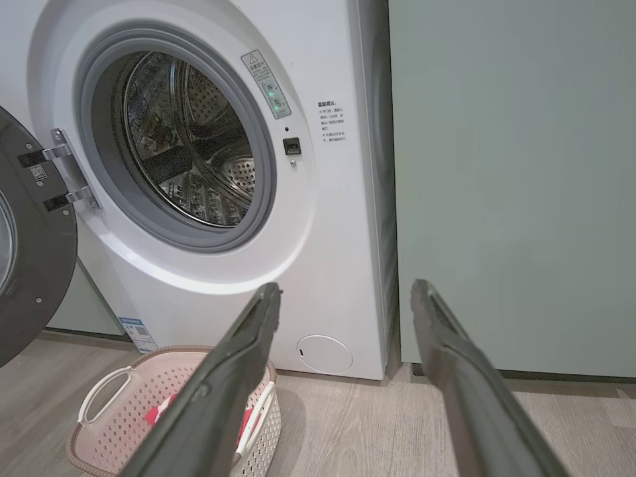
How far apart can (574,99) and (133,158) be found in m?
0.693

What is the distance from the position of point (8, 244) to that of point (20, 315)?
0.117m

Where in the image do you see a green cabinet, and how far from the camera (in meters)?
[582,199], 0.365 meters

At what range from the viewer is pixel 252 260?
578 millimetres

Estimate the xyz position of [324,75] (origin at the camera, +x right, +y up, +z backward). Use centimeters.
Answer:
(0.8, 18.8, -37.2)

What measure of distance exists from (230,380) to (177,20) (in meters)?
0.475

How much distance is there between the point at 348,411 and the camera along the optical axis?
61.3 cm

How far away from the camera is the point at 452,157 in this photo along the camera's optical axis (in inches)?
15.06

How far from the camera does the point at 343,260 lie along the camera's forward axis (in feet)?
1.635

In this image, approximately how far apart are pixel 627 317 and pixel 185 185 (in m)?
0.904

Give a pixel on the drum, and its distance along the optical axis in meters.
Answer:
[184, 152], 0.823 meters

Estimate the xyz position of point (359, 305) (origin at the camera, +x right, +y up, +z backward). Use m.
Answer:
(0.070, -0.114, -0.538)

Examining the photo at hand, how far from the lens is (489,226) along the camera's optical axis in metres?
0.412

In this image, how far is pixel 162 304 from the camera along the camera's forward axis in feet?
2.240

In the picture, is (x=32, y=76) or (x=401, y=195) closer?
(x=401, y=195)

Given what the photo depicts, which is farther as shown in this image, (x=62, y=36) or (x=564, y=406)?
(x=564, y=406)

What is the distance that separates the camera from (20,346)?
538 millimetres

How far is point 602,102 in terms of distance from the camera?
0.312 meters

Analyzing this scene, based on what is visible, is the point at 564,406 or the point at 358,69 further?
the point at 564,406
